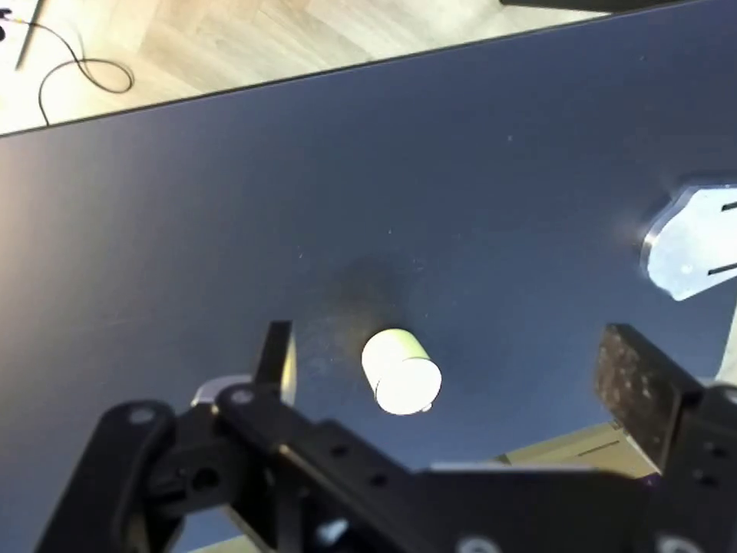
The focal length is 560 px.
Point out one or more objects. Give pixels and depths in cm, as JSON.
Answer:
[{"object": "yellow mug", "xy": [399, 372], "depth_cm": 73.3}, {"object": "silver metal plate", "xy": [717, 238], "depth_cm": 89.8}, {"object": "black table", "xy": [156, 231], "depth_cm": 64.8}]

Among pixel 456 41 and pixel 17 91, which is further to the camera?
pixel 456 41

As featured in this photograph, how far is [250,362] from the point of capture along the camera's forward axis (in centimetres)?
76.8

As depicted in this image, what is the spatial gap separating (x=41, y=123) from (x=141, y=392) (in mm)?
992

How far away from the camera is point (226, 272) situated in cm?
69.7

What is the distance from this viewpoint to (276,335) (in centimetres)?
15.0

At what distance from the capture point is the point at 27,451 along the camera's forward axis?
0.73 m

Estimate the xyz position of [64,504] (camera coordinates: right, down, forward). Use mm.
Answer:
(-46, 35, 83)

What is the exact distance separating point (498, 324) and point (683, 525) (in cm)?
81.2

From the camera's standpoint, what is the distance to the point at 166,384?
0.75 meters

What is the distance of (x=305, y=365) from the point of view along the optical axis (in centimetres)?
79.9

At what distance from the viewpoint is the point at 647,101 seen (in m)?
0.77

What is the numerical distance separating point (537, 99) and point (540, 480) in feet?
2.28

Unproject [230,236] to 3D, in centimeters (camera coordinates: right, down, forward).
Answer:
(-16.8, -4.8, 67.7)

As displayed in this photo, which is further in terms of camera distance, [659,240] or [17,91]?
[17,91]

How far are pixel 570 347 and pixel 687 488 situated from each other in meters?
0.91

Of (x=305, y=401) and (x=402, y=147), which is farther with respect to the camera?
(x=305, y=401)

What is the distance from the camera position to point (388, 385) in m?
0.74
